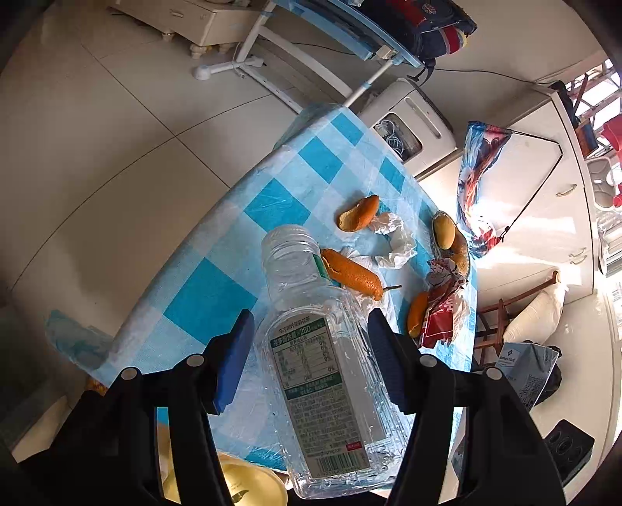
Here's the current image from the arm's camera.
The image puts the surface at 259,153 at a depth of 79.3cm.
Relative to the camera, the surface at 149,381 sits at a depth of 6.3cm.
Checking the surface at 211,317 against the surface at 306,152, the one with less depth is the surface at 211,317.
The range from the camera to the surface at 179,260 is 16.0cm.
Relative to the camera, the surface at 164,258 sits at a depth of 52.2cm.
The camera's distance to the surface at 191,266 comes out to 16.4cm.
